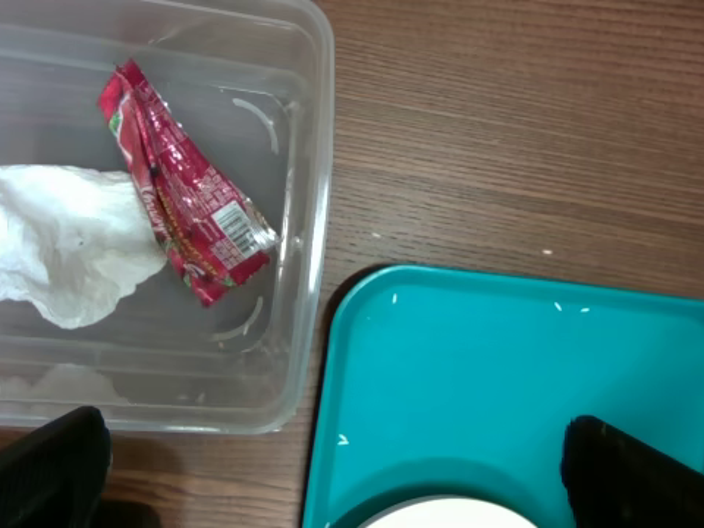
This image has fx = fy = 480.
Operator: Can you tell how far point <455, 150> is from the camera (cm)? No need to be exact. Format: JSON
Robot: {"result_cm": 32}
Operator: Tell me: point <613, 229> or point <3, 143>, which is nearer the camera? Format: JSON
Robot: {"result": "point <3, 143>"}
Operator: Say the depth of point <395, 182>. [cm] No need to be exact. Format: JSON
Robot: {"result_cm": 31}
Operator: Depth to point <226, 261>, please. [cm] No need to be exact. Format: JSON
Robot: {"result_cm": 28}
Operator: the depth at point <291, 226> (cm)? No need to be exact. Format: JSON
Robot: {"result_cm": 30}
Operator: Is point <185, 85> out past 20 cm from the camera? Format: JSON
Robot: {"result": true}
Operator: For the log: distance between point <455, 150> and point <291, 226> (cm)? No need to be exact. Format: JSON
Robot: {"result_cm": 12}
